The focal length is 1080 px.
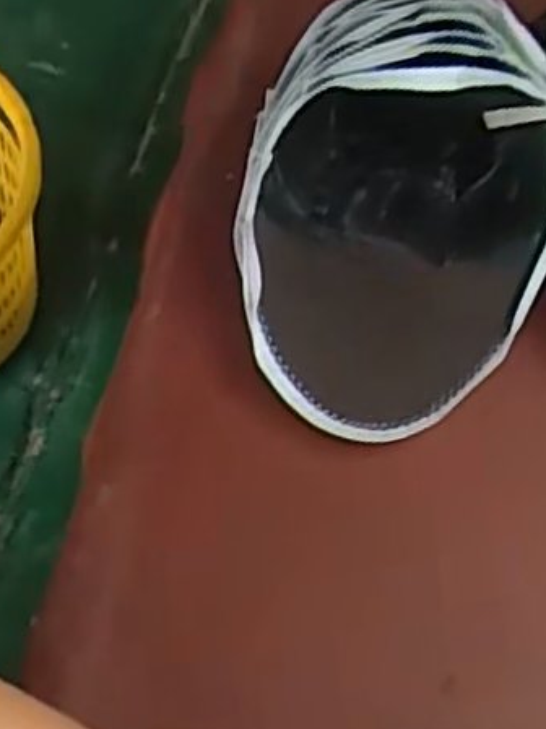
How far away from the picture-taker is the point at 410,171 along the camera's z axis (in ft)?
2.373

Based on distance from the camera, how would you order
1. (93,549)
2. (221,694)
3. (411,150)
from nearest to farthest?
1. (221,694)
2. (93,549)
3. (411,150)

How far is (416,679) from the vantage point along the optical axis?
1.936ft

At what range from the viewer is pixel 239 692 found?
1.924 ft

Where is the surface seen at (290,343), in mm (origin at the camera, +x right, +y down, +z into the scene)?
(11, -13, 693)

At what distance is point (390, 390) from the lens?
0.684 metres

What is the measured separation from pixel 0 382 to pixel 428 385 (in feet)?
2.988

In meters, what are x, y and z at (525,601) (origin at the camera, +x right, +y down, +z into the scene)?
(0.145, 0.136, 0.605)

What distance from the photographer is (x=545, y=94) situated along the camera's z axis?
0.683 meters

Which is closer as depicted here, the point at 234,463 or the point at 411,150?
the point at 234,463

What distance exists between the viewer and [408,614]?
0.591 m

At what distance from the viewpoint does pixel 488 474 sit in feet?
2.088

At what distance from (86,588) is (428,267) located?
0.292 meters

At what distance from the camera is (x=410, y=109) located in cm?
74.2

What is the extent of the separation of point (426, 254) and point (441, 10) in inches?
5.89

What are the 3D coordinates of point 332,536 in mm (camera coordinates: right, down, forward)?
(34, 99, 617)

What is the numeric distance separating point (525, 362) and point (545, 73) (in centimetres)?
18.6

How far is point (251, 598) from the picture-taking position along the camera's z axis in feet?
1.979

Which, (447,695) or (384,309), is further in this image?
(384,309)

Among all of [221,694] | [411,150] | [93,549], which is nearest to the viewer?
[221,694]

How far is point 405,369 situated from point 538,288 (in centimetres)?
10.2

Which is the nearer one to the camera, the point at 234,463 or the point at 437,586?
the point at 437,586

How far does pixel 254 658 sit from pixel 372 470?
0.459ft
